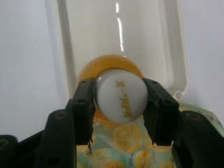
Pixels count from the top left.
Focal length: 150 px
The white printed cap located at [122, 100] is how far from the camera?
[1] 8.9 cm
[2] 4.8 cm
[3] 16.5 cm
1
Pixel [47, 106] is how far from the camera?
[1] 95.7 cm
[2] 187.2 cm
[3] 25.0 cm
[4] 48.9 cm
3
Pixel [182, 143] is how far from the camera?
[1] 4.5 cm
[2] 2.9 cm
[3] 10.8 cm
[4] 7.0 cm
4
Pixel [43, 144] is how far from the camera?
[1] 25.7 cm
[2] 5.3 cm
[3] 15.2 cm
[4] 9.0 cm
2
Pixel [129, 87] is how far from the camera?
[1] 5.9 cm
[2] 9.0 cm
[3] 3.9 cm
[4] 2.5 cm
2
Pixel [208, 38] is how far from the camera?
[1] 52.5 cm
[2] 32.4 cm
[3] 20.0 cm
2
